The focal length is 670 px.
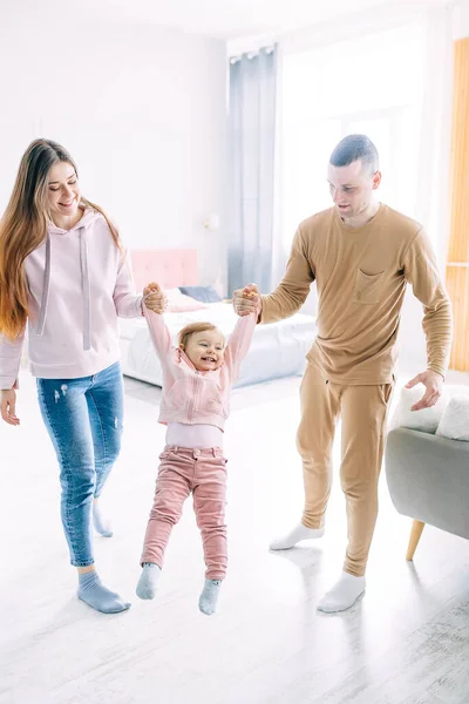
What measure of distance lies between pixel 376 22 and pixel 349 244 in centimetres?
469

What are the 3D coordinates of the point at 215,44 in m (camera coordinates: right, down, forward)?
(-0.20, -3.17, 6.95)

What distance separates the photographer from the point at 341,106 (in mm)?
6586

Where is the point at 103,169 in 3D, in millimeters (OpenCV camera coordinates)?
(-1216, -1695, 6266)

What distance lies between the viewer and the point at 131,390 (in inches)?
200

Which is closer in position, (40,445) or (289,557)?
(289,557)

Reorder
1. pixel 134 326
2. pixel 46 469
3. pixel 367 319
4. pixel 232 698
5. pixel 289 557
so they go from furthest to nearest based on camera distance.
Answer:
pixel 134 326 → pixel 46 469 → pixel 289 557 → pixel 367 319 → pixel 232 698

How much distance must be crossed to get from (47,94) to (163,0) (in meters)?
1.26

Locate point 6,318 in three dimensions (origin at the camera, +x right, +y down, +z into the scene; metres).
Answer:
(-0.67, -0.10, 1.97)

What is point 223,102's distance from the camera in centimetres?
717

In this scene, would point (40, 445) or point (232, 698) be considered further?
point (40, 445)

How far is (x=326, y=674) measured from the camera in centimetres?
191

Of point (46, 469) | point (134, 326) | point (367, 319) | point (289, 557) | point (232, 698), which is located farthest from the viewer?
point (134, 326)

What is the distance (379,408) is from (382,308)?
0.32 meters

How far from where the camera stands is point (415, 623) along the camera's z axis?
7.05 feet

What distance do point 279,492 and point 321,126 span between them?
187 inches

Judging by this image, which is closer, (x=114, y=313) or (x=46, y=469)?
(x=114, y=313)

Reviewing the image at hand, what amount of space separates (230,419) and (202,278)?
3.26 meters

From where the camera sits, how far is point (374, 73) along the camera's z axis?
6.22 m

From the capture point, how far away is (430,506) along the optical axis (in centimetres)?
236

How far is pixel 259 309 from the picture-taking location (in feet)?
7.02

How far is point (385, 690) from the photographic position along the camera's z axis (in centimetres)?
184

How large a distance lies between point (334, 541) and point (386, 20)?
16.1ft
